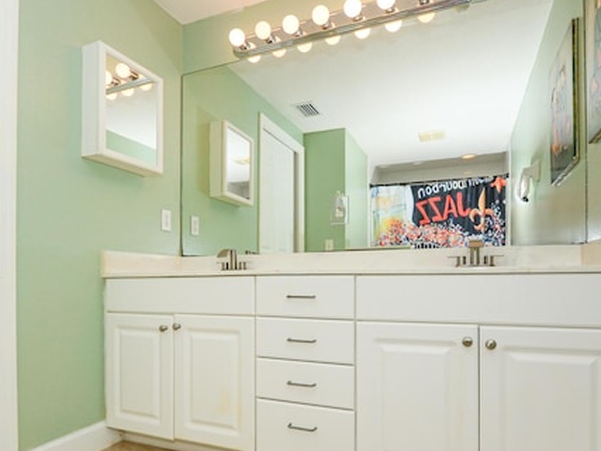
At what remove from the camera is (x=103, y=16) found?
206 cm

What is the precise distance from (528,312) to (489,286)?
0.13m

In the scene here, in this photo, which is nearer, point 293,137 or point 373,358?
point 373,358

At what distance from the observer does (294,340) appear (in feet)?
5.42

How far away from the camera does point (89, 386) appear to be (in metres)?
1.86

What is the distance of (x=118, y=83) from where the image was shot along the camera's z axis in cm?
202

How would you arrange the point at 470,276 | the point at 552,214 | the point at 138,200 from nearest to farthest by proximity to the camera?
the point at 470,276
the point at 552,214
the point at 138,200

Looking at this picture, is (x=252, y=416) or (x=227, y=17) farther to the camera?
(x=227, y=17)

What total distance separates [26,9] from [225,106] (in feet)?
3.34

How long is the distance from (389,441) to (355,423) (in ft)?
0.40

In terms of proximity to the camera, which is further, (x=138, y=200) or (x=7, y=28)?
(x=138, y=200)

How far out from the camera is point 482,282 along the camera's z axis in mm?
1467

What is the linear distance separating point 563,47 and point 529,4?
27 centimetres

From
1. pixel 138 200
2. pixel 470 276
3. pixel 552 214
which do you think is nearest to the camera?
pixel 470 276

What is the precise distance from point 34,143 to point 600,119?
197 cm

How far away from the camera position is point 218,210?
242 centimetres

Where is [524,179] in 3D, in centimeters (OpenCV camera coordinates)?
(92, -18, 197)

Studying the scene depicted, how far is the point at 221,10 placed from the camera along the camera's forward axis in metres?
2.51

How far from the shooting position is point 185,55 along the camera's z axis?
102 inches

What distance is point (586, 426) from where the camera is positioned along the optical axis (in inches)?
52.2

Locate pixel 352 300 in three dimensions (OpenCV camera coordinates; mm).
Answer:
(179, 267, 1594)

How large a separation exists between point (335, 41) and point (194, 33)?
860mm

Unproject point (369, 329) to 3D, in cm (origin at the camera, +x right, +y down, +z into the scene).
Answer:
(23, 36, 156)
